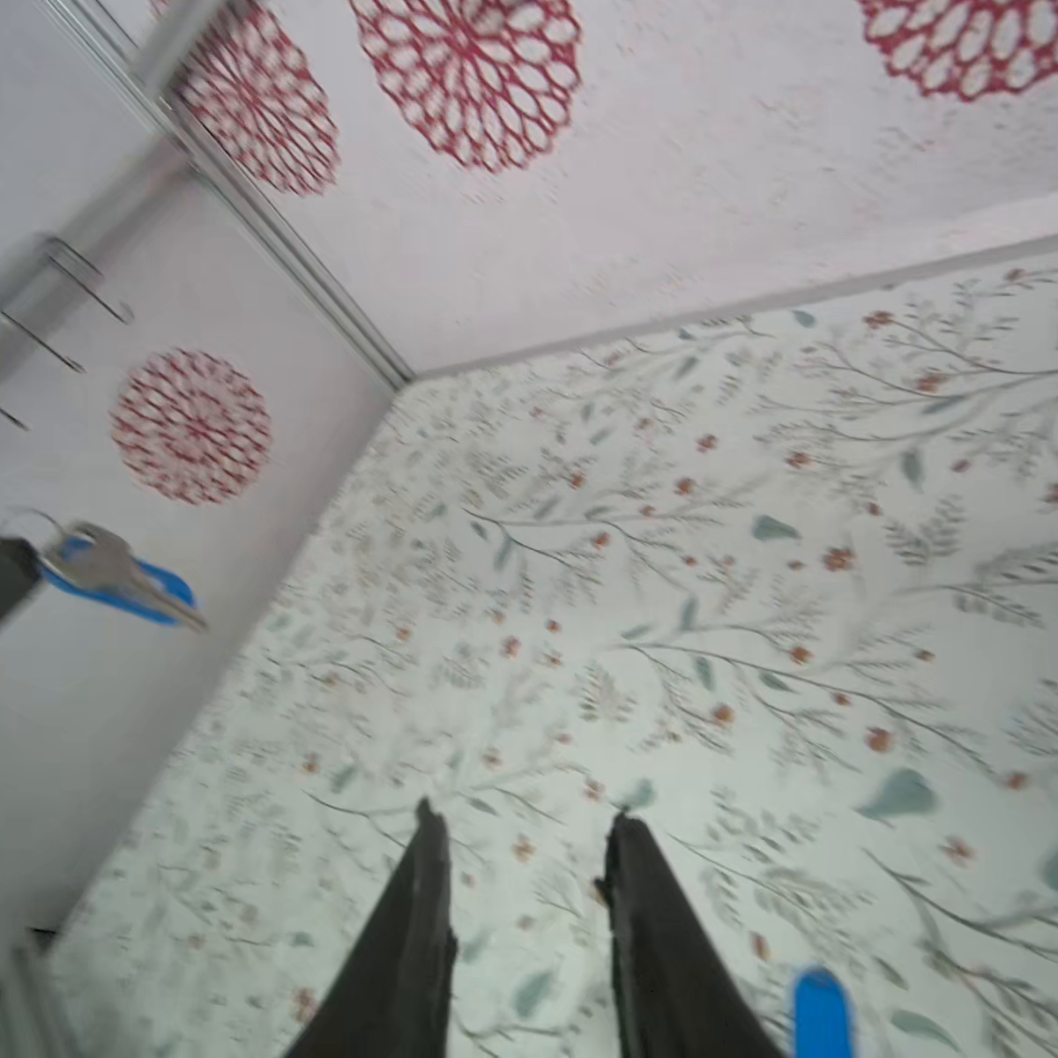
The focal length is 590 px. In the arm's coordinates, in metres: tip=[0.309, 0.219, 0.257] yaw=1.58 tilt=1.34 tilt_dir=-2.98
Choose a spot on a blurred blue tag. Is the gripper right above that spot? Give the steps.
Blurred blue tag: at (821, 1012)
Going straight down, the gripper lands at: (870, 1051)
Gap right in the picture ≈ -0.013 m
Gap up in the picture ≈ 0.012 m
Picture right, in the arm's axes = (cos(yaw), sin(yaw)) = (cos(1.58), sin(1.58)) = (-0.009, 1.000)
Picture up, in the arm's axes = (-sin(yaw), cos(yaw)) = (-1.000, -0.009)
Move = gap right × picture right + gap up × picture up = -0.013 × (-0.009, 1.000) + 0.012 × (-1.000, -0.009) = (-0.012, -0.013) m
Target = tip + move = (0.309, 0.219) + (-0.012, -0.013) = (0.297, 0.206) m
Length of the move = √((-0.012)² + (-0.013)²) = 0.018 m
Lined up (within 0.02 m)? 0.018 < 0.02, so yes
